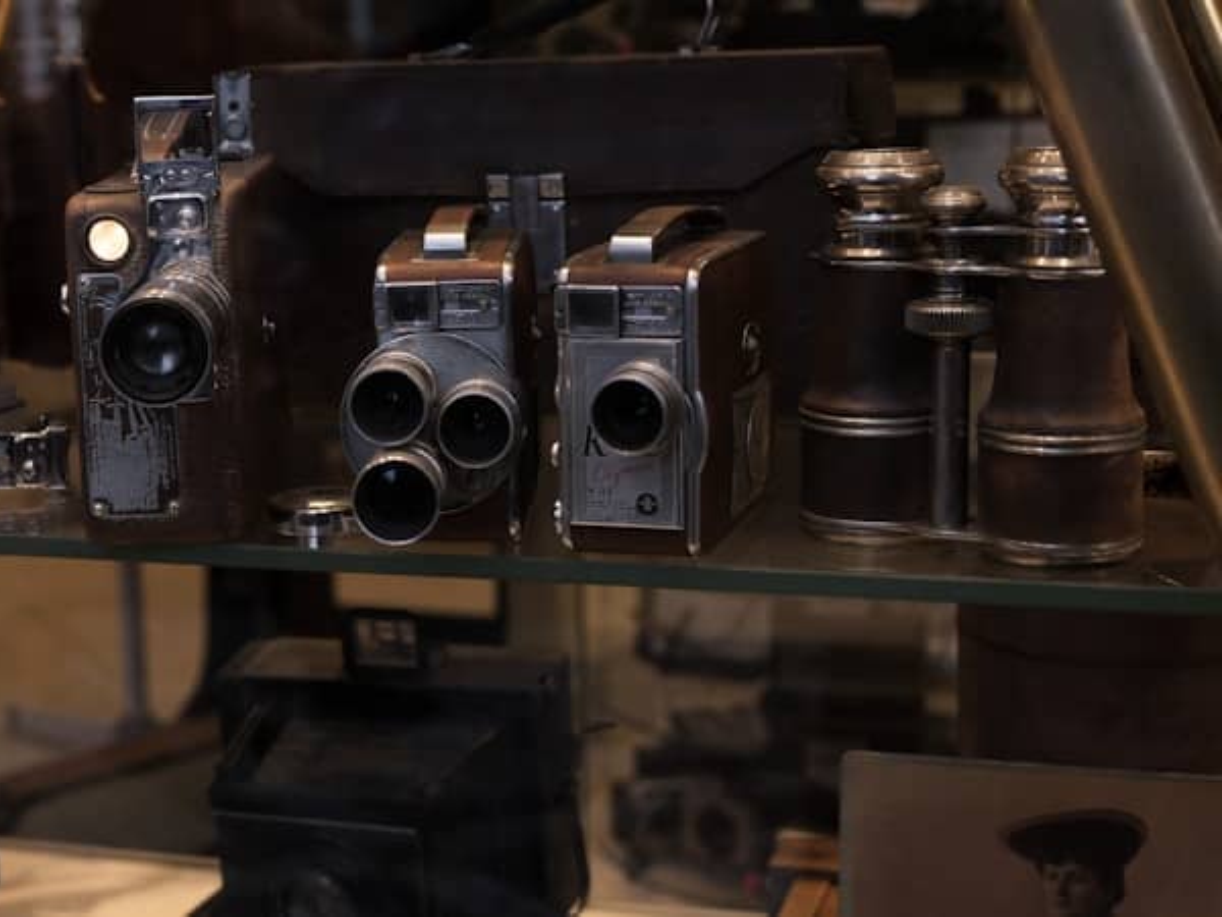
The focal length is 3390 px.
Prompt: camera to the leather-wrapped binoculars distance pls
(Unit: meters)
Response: 1.30

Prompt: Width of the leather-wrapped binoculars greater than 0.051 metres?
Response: Yes

